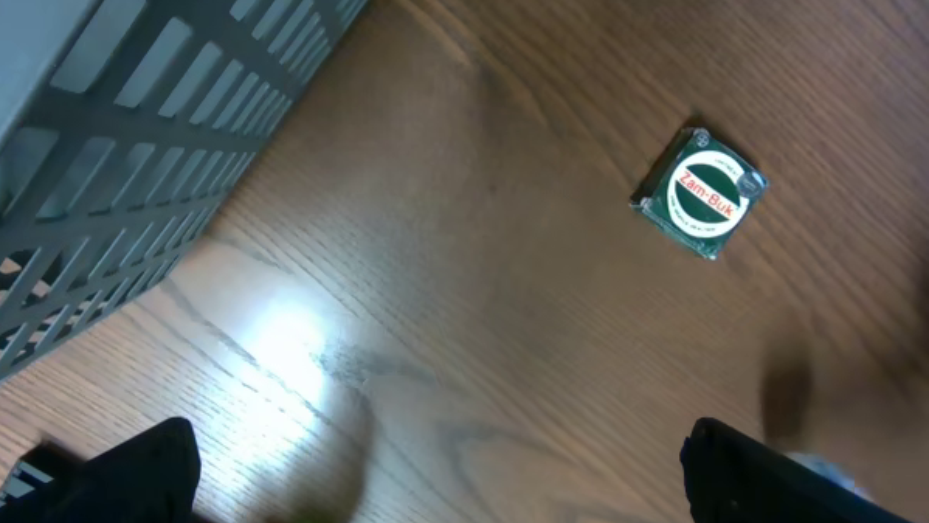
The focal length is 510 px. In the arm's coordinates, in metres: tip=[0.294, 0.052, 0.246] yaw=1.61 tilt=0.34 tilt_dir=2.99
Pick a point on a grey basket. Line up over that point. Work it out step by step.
Grey basket: pixel (100, 146)
Going straight down, the gripper lands at: (409, 274)
Error right in the image ≈ -0.092 m
Error up in the image ≈ 0.062 m
Image right, in the arm's axes = (cos(yaw), sin(yaw)) = (cos(1.61), sin(1.61)) = (-0.039, 0.999)
Image up, in the arm's axes = (-sin(yaw), cos(yaw)) = (-0.999, -0.039)
Move = error right × image right + error up × image up = -0.092 × (-0.039, 0.999) + 0.062 × (-0.999, -0.039) = (-0.058, -0.094) m
Goal = tip + move = (0.294, 0.052) + (-0.058, -0.094) = (0.236, -0.042) m
Length of the move = √((-0.058)² + (-0.094)²) = 0.110 m
Lined up before moving (within 0.02 m)? 0.110 ≥ 0.02, so no
